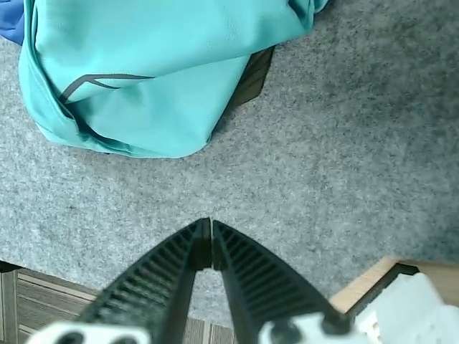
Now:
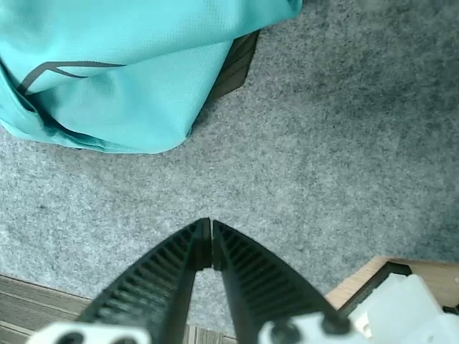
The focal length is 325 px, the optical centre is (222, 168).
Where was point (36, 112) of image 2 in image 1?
[73, 119]
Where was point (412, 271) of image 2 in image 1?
[419, 271]
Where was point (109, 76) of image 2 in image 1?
[139, 87]
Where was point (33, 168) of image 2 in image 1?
[65, 171]
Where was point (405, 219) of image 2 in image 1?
[413, 221]
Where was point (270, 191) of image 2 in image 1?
[284, 194]
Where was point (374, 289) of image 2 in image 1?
[383, 289]
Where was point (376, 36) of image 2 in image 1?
[383, 50]
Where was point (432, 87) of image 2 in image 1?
[437, 97]
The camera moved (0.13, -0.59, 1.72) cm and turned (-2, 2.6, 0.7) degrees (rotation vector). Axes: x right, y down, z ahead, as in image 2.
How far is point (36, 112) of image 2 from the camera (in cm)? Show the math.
Same point in image 1: (73, 119)
Lens distortion: small
With the camera's turn undone = (73, 119) rotated by (2, -2.6, -0.7) degrees = (53, 108)
Parallax in x = 53 − 36 = 17 px
Pixels from centre = 53 − 222 = -169 px
Depth = (focal length × move right − pixels from centre × move ahead) ÷ parallax = (325 × 0.13 − (-169) × 1.72) ÷ 17 = (42.25 − (-290.68)) ÷ 17 = 332.93 ÷ 17 = 19.6 cm
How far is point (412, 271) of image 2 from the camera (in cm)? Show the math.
Same point in image 1: (419, 271)
Lens distortion: small
With the camera's turn undone = (419, 271) rotated by (2, -2.6, -0.7) degrees = (399, 254)
Parallax in y = 254 − 271 = -17 px
Pixels from centre = 254 − 168 = 86 px
Depth = (focal length × move down − pixels from centre × move ahead) ÷ parallax = (325 × (-0.59) − 86 × 1.72) ÷ (-17) = (-191.75 − 147.92) ÷ (-17) = -339.67 ÷ (-17) = 20.0 cm
